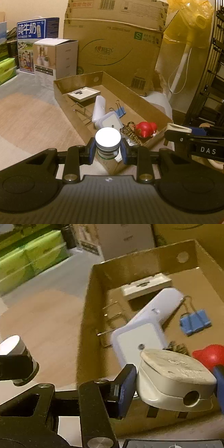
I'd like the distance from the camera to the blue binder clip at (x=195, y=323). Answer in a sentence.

From the viewpoint of this photo, the blue binder clip at (x=195, y=323) is 35.4 cm away.

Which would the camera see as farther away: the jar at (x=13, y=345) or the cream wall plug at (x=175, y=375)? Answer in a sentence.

Of the pair the jar at (x=13, y=345) and the cream wall plug at (x=175, y=375), the one farther out is the jar.

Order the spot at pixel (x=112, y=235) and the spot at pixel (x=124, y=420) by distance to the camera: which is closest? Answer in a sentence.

In this photo, of the spot at pixel (x=112, y=235) and the spot at pixel (x=124, y=420), the one closer to the camera is the spot at pixel (x=124, y=420).

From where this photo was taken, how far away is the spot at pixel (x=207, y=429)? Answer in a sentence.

From the viewpoint of this photo, the spot at pixel (x=207, y=429) is 24.1 cm away.

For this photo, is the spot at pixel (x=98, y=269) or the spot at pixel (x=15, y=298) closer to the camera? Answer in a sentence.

Checking the spot at pixel (x=98, y=269) against the spot at pixel (x=15, y=298), the one with less depth is the spot at pixel (x=98, y=269).

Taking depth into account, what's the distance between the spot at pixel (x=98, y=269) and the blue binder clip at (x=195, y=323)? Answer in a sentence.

Going straight from the spot at pixel (x=98, y=269) to the blue binder clip at (x=195, y=323) covers 23.6 cm.

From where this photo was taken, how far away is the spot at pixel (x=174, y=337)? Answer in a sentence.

From the lens, the spot at pixel (x=174, y=337) is about 36.3 cm away.

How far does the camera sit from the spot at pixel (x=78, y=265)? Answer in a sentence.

Measured from the camera, the spot at pixel (x=78, y=265) is 71.6 cm away.

